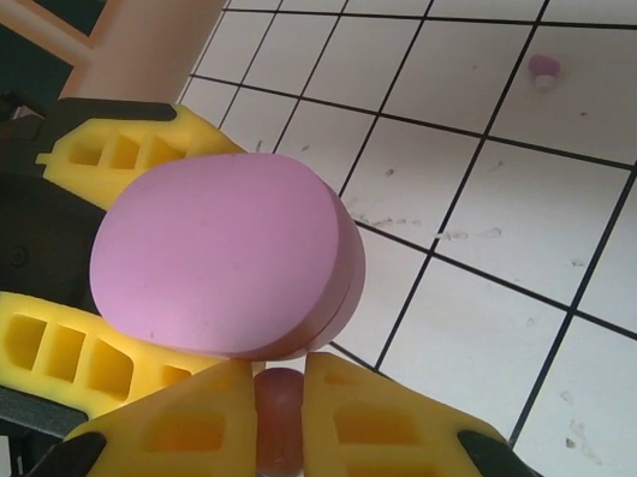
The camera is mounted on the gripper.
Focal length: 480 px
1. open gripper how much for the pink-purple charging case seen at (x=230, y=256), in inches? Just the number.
1.5
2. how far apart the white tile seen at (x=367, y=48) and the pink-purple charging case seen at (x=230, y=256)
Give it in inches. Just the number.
16.8
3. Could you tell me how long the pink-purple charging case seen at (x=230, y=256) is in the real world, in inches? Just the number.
2.3
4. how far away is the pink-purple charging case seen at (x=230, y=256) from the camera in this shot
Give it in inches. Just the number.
3.4
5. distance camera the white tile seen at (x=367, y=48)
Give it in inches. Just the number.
18.4
